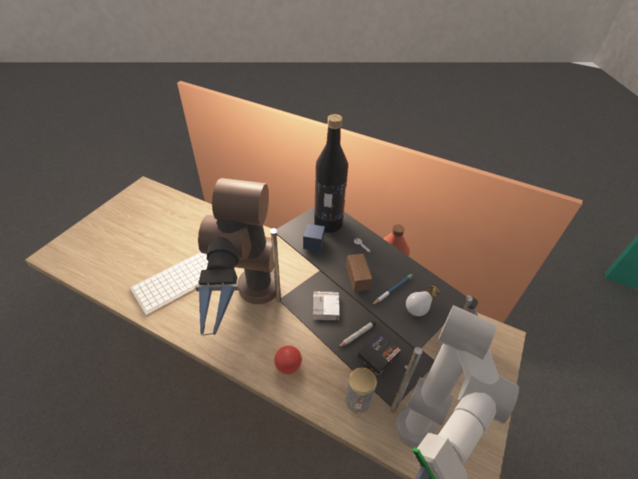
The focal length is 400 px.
**Question:** Looking at this photo, what's the depth of the bulb near column 421, row 301? No need to be exact. Use a full sentence.
**Answer:** The range from the camera to the bulb near column 421, row 301 is 32 in.

**Question:** Looking at this photo, what's the depth of the bottle near column 331, row 180? No need to be exact. Use a full sentence.
**Answer:** The range from the camera to the bottle near column 331, row 180 is 35 in.

**Question:** Looking at this photo, what's the depth of the cube near column 313, row 237? No need to be exact. Use a full sentence.
**Answer:** The range from the camera to the cube near column 313, row 237 is 37 in.

**Question:** Looking at this photo, what's the depth of the can near column 360, row 389? No need to be exact. Use a full sentence.
**Answer:** The range from the camera to the can near column 360, row 389 is 36 in.

**Question:** Looking at this photo, what's the depth of the point at column 166, row 221? No need to be exact. Use a full sentence.
**Answer:** The range from the camera to the point at column 166, row 221 is 58 in.

**Question:** Looking at this photo, what's the depth of the point at column 258, row 186? No need to be exact. Use a full sentence.
**Answer:** The range from the camera to the point at column 258, row 186 is 36 in.

**Question:** How much farther from the viewer is the point at column 460, row 266 than the point at column 403, row 347? No need to be exact. Use a full sentence.
**Answer:** Seen from the camera, the point at column 460, row 266 lies further off than the point at column 403, row 347 by about 17 in.

**Question:** What is the true 3D distance from the can near column 360, row 389 to the bulb near column 421, row 301? No need to be exact. Use a full sentence.
**Answer:** The real-world distance between the can near column 360, row 389 and the bulb near column 421, row 301 is approximately 11 in.

